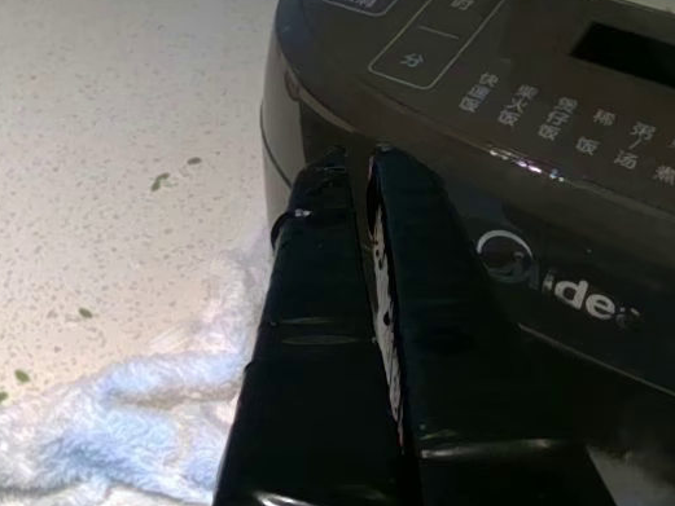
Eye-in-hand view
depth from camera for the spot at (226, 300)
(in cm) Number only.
39.4
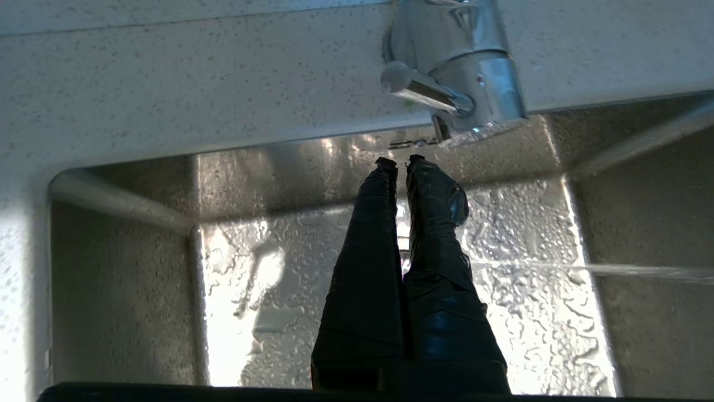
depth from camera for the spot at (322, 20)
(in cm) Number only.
24.2
